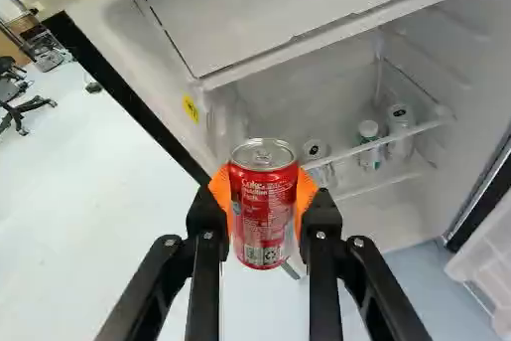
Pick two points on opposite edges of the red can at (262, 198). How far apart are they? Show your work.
Real size ≈ 11.0 cm
Endpoints: (262, 138), (262, 268)
Size in the image = 268 - 138 = 130 px
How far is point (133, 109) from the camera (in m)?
0.229
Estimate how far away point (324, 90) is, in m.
0.675
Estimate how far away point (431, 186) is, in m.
0.609
